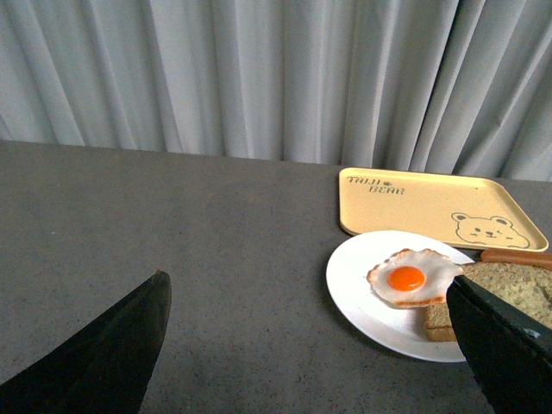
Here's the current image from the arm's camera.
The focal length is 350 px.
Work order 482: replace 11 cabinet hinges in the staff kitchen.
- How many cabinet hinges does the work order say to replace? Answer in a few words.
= 11 cabinet hinges
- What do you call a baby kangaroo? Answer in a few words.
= A joey
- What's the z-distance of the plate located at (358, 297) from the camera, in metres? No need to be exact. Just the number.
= 0.41
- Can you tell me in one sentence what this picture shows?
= A white plate with a fried egg and a slice of bread sits on a dark table beside a yellowish tray with a bear face on it, with dark gripper fingers at the edges and a pale curtain behind.
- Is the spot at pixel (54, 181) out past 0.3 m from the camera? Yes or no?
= yes
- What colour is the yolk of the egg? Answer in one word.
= Orange
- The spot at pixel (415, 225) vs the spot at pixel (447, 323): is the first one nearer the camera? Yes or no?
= no
